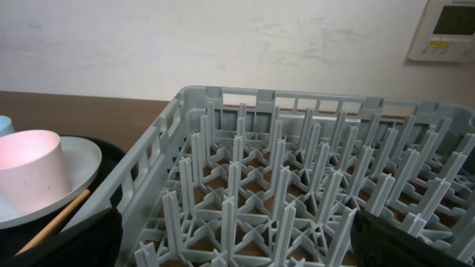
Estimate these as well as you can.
Is it false that the plate at pixel column 82, row 151 sits right of the photo's centre? Answer in JSON.
Answer:
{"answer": "yes"}
Would shifting the gripper to the right, as the camera sees it, shrink its sideways misalignment with the pink cup? Answer in JSON.
Answer:
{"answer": "no"}
Would rotating the camera to the left push the pink cup further from the centre of view? Answer in JSON.
Answer:
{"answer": "no"}
Is a rightward sweep from the image centre the one that risks meeting the plate at pixel column 82, row 151? Answer in JSON.
Answer:
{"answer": "no"}
